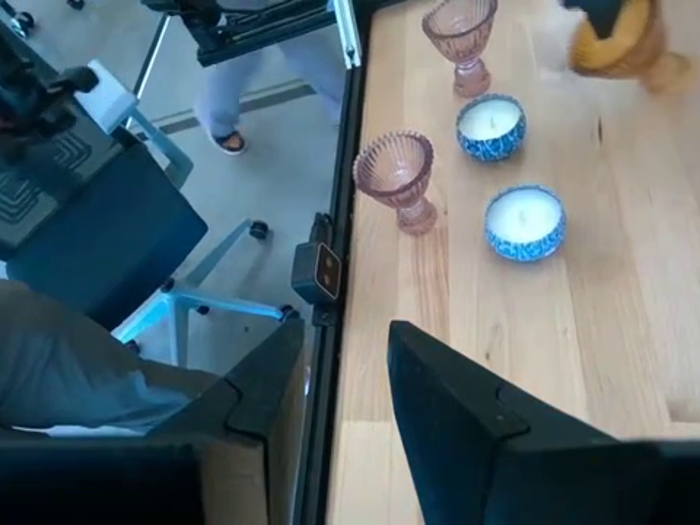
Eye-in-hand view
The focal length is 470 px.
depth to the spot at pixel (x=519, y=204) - 404 millimetres.
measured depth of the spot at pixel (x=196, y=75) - 2337 millimetres.
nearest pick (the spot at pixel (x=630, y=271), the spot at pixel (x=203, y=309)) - The spot at pixel (x=630, y=271).
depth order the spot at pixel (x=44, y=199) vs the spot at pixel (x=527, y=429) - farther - The spot at pixel (x=44, y=199).
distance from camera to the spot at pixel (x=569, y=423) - 66 millimetres.
